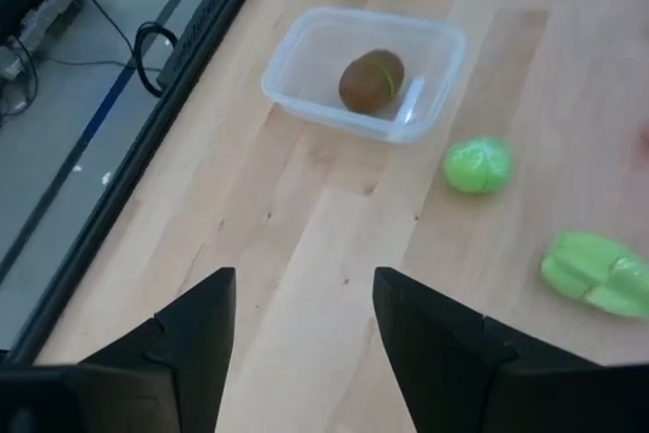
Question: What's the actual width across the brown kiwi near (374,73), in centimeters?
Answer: It measures about 6.6 cm.

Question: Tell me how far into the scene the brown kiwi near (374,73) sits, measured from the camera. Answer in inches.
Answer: Around 14.2 in.

